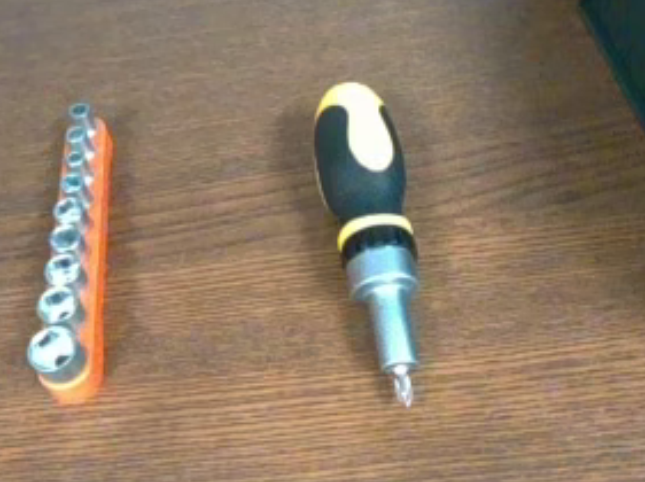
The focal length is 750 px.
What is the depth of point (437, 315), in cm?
24.2
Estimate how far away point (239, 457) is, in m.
0.223
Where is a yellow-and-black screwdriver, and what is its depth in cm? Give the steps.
Pixel: (359, 148)
Endpoints: (339, 249), (414, 238)
Size in the image = sqrt((414 - 339)^2 + (249 - 238)^2) = 76 px
Real size ≈ 2.4 cm
Depth = focal length * real size / size in the image = 750 * 2.4 / 76 = 23.7 cm
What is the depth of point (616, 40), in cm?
28.9
